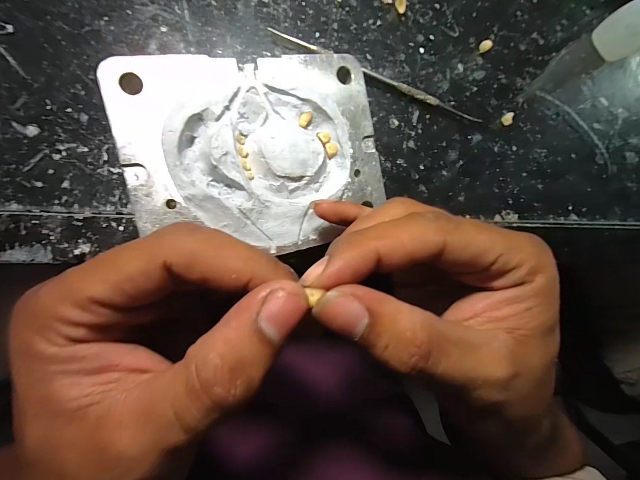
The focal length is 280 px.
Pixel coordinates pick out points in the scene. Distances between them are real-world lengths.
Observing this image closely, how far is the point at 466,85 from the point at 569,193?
125 mm

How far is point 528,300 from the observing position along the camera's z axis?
0.101 m

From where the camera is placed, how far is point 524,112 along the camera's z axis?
0.233 meters

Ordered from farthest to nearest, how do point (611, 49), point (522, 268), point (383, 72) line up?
point (611, 49)
point (383, 72)
point (522, 268)

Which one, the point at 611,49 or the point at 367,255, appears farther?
the point at 611,49

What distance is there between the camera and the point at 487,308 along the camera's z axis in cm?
10.4

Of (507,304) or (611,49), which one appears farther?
(611,49)

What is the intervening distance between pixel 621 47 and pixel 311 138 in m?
0.278

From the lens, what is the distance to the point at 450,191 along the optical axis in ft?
0.734

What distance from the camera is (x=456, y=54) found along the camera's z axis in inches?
8.87

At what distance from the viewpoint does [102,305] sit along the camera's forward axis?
0.081m

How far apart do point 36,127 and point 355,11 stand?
0.233 m

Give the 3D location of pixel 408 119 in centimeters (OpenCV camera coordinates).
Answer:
(6.8, -9.3, 21.9)

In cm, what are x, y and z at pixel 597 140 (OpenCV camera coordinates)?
(23.6, -8.5, 24.1)

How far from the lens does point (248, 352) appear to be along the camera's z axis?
0.074 m

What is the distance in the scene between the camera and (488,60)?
0.230m

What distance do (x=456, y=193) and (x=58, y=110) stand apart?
0.282 m

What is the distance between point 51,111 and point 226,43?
120mm

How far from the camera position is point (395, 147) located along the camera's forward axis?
0.218m

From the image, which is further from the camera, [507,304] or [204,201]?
[204,201]

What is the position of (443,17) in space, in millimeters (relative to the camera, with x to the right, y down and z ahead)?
(97, -175, 223)

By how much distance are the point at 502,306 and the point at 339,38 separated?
0.211 m

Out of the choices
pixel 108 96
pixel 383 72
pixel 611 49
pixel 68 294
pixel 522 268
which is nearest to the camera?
pixel 68 294
